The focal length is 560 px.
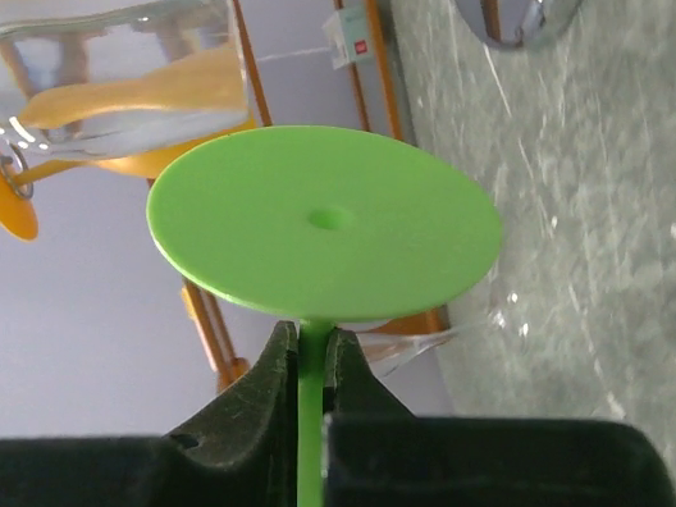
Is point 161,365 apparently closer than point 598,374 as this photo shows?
No

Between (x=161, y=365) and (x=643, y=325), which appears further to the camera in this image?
(x=161, y=365)

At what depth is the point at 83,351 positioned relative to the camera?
2.833ft

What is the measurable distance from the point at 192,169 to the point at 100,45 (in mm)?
92

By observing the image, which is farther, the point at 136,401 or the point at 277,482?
the point at 136,401

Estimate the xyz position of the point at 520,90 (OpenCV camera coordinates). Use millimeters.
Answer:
(116, -103, 352)

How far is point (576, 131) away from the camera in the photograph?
0.990 ft

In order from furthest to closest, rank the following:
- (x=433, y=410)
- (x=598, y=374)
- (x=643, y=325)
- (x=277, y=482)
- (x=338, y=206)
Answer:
(x=433, y=410), (x=598, y=374), (x=643, y=325), (x=338, y=206), (x=277, y=482)

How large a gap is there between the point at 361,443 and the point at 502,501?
0.44 inches

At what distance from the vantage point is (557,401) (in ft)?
1.409

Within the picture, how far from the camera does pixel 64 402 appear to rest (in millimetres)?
851

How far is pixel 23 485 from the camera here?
32mm

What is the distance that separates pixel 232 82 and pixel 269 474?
156 millimetres

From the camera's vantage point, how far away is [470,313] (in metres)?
0.601

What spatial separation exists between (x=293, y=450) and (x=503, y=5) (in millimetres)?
279

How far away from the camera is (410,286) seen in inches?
3.97

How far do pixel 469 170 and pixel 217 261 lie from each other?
41.3 centimetres

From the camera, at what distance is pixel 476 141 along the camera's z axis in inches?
17.60

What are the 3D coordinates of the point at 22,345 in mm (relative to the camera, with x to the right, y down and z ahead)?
(-492, 143, 863)

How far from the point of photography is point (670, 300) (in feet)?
0.853

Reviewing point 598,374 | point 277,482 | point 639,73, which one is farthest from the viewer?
point 598,374

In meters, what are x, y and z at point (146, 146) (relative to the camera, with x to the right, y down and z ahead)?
(-0.072, -0.040, 0.211)

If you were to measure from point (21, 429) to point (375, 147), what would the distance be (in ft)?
3.000
